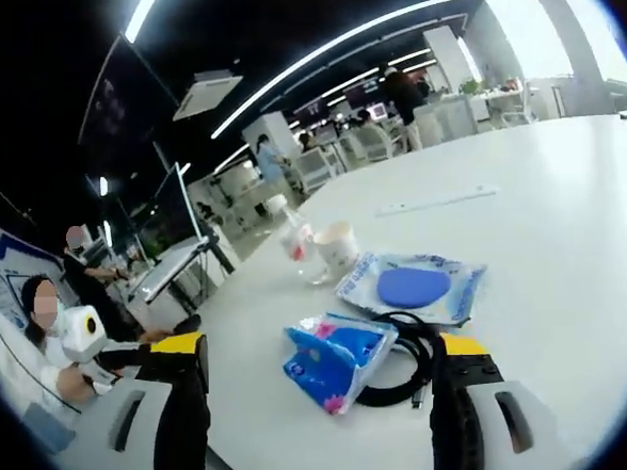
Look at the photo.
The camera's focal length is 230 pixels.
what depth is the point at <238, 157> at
Approx. 513 centimeters
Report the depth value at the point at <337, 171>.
Approx. 326 centimeters
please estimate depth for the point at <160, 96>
Approx. 40 centimeters
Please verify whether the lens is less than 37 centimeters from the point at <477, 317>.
Yes
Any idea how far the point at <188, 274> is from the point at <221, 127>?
Approx. 379 centimeters
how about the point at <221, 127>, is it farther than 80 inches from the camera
Yes
